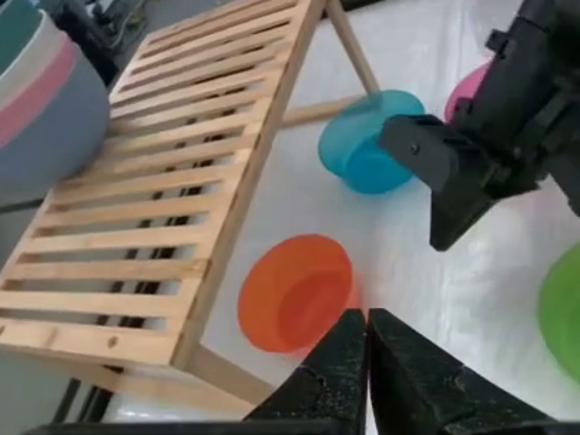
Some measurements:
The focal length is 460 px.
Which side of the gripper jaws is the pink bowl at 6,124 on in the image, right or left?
left

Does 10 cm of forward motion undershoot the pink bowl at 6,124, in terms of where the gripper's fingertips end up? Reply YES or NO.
YES

